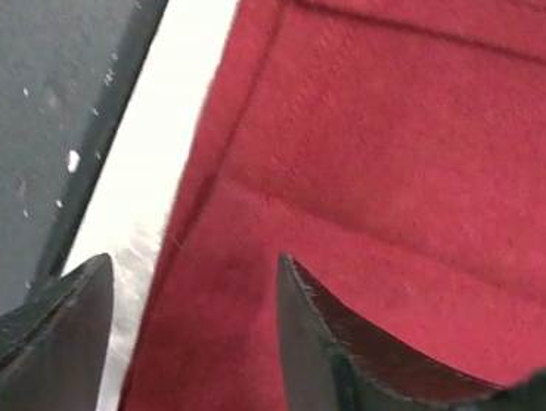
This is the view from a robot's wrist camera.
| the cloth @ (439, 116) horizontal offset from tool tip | Right by 0.07 m |
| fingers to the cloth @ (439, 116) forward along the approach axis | 0.04 m |
